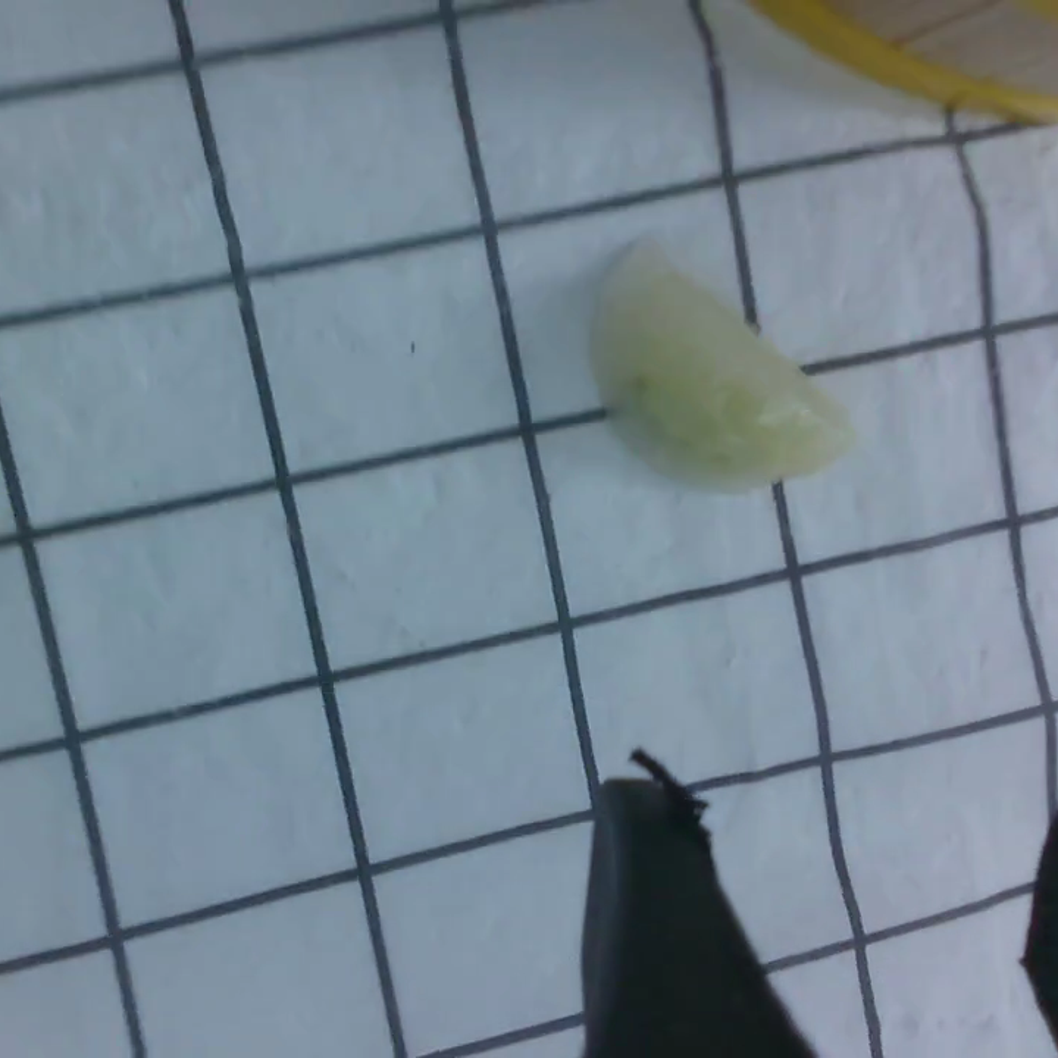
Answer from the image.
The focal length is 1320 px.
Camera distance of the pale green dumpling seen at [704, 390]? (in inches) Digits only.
10.4
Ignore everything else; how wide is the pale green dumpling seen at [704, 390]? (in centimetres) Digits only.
3.3
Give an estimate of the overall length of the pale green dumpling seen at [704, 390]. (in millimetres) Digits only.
55
